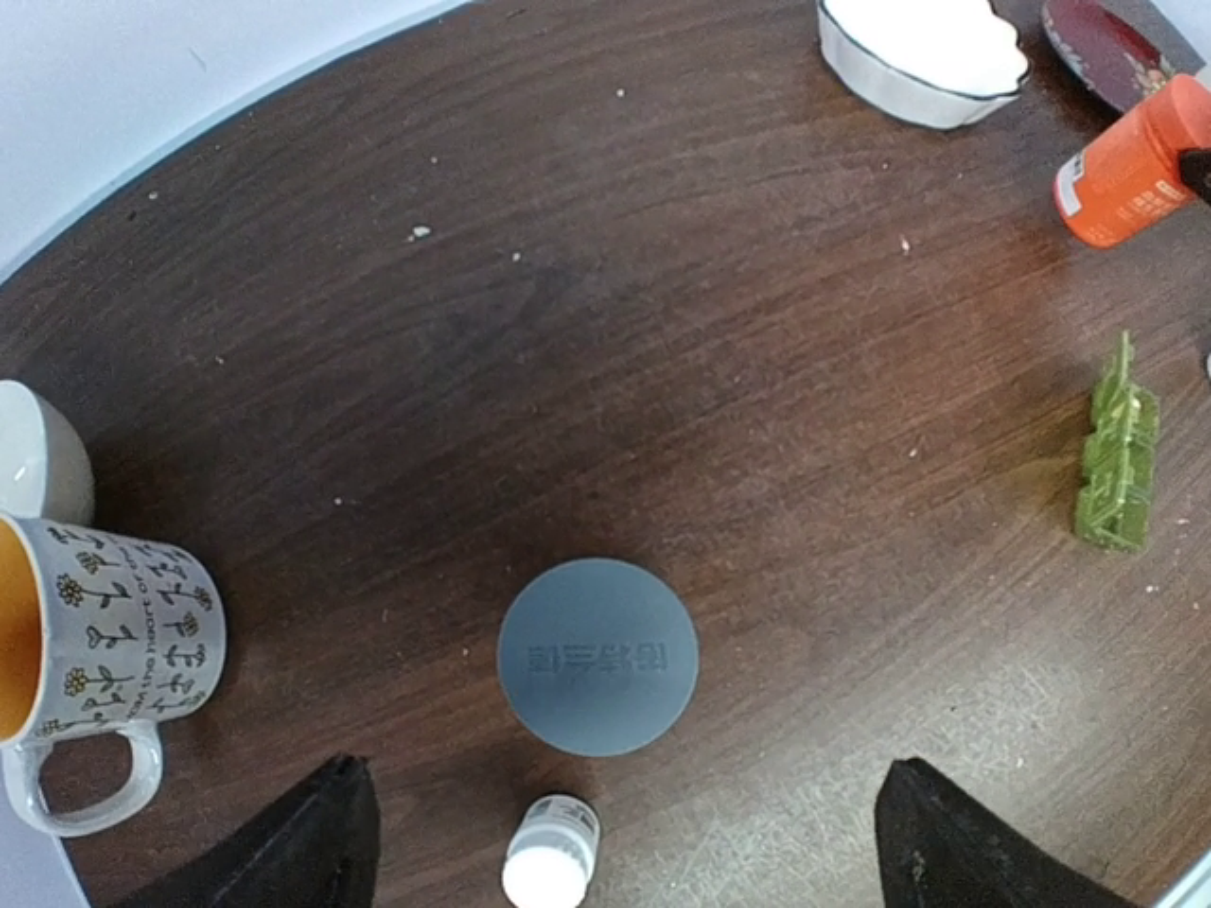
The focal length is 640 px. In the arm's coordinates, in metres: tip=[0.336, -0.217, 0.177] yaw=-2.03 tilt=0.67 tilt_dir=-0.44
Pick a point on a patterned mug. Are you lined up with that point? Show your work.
Patterned mug: at (110, 619)
Where the gripper would land, going straight down: (633, 741)
Gap right in the picture ≈ -0.190 m
Gap up in the picture ≈ 0.020 m
Picture right, in the arm's axes = (cos(yaw), sin(yaw)) = (cos(-2.03), sin(-2.03)) = (-0.443, -0.896)
Picture up, in the arm's axes = (-sin(yaw), cos(yaw)) = (0.896, -0.443)
Move = gap right · picture right + gap up · picture up = -0.190 · (-0.443, -0.896) + 0.020 · (0.896, -0.443) = (0.102, 0.161) m
Goal = tip + move = (0.336, -0.217) + (0.102, 0.161) = (0.438, -0.056) m
Distance to move = √(0.102² + 0.161²) = 0.191 m
Lined up (within 0.02 m)? 0.191 ≥ 0.02, so no
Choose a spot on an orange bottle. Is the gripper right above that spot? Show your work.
Orange bottle: at (1121, 184)
Where the gripper would land, going straight down: (633, 741)
Gap right in the picture ≈ 0.243 m
Gap up in the picture ≈ 0.224 m
Picture right, in the arm's axes = (cos(yaw), sin(yaw)) = (cos(-2.03), sin(-2.03)) = (-0.443, -0.896)
Picture up, in the arm's axes = (-sin(yaw), cos(yaw)) = (0.896, -0.443)
Move = gap right · picture right + gap up · picture up = 0.243 · (-0.443, -0.896) + 0.224 · (0.896, -0.443) = (0.093, -0.317) m
Goal = tip + move = (0.336, -0.217) + (0.093, -0.317) = (0.429, -0.534) m
Distance to move = √(0.093² + (-0.317)²) = 0.330 m
Lined up (within 0.02 m)? 0.330 ≥ 0.02, so no
